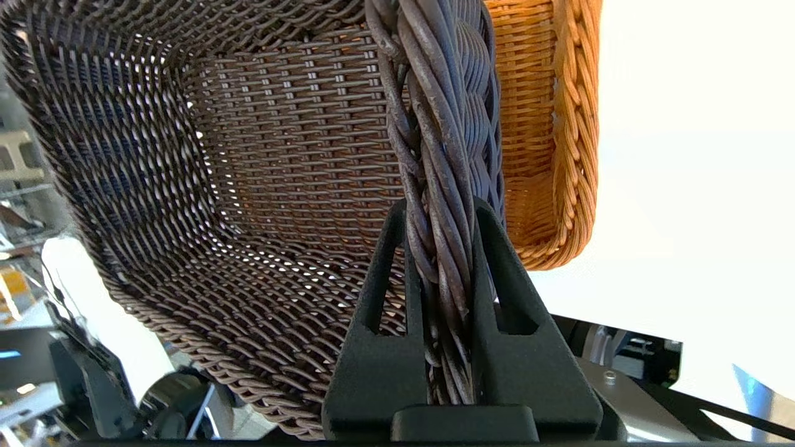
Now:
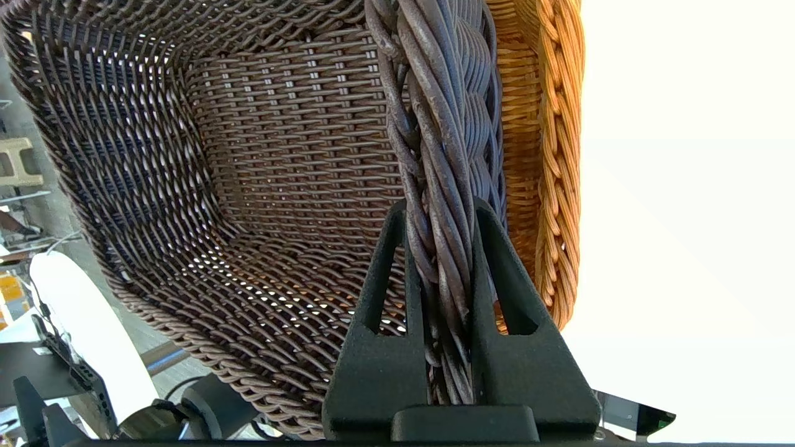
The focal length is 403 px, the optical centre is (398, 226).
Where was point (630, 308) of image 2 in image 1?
[640, 245]
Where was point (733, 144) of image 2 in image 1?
[739, 80]
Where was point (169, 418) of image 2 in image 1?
[193, 381]
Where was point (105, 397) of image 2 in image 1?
[122, 376]
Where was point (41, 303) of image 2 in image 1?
[55, 288]
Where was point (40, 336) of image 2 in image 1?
[54, 322]
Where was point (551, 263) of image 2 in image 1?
[572, 188]
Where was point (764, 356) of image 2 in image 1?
[765, 280]
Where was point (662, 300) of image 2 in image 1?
[671, 235]
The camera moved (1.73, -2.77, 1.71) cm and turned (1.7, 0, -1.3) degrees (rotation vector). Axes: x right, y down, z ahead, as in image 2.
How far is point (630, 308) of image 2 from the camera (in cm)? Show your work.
Same point in image 1: (640, 245)
Lens distortion: small
Without the rotation = (640, 245) rotated by (-1.7, 0, 1.3) degrees = (640, 263)
Shift in y = 263 − 308 = -45 px
Pixels from centre = 263 − 226 = 37 px
Depth = (focal length × move down − pixels from centre × move ahead) / shift = (403 × (-2.77) − 37 × 1.71) / (-45) = (-1116.31 − 63.27) / (-45) = -1179.58 / (-45) = 26.2 cm
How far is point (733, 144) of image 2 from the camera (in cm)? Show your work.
Same point in image 1: (739, 80)
Lens distortion: small
Without the rotation = (739, 80) rotated by (-1.7, 0, 1.3) degrees = (739, 101)
Shift in y = 101 − 144 = -43 px
Pixels from centre = 101 − 226 = -125 px
Depth = (focal length × move down − pixels from centre × move ahead) / shift = (403 × (-2.77) − (-125) × 1.71) / (-43) = (-1116.31 − (-213.75)) / (-43) = -902.56 / (-43) = 21.0 cm
